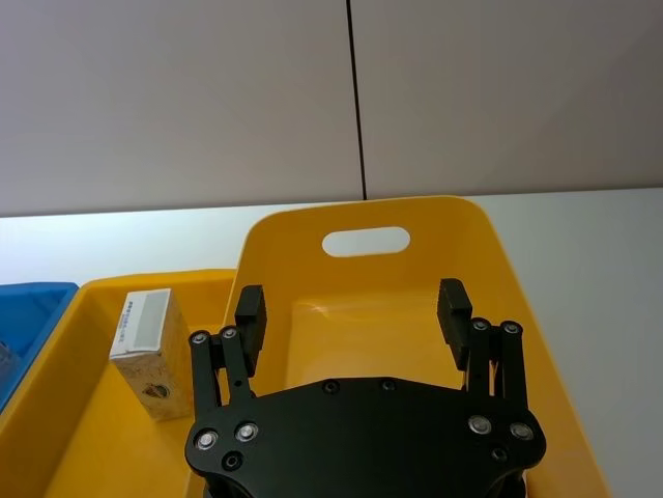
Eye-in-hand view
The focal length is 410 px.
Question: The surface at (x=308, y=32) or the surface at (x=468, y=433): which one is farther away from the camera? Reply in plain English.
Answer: The surface at (x=308, y=32) sits farther back.

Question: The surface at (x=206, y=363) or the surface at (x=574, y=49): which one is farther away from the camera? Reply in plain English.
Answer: The surface at (x=574, y=49) sits farther back.

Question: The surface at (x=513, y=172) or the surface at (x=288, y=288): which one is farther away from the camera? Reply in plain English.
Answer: The surface at (x=513, y=172) sits farther back.

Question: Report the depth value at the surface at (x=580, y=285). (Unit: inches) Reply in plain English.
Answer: Depth: 17 in.

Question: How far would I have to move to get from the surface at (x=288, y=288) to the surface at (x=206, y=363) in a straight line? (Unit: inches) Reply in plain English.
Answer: Just about 11 in.

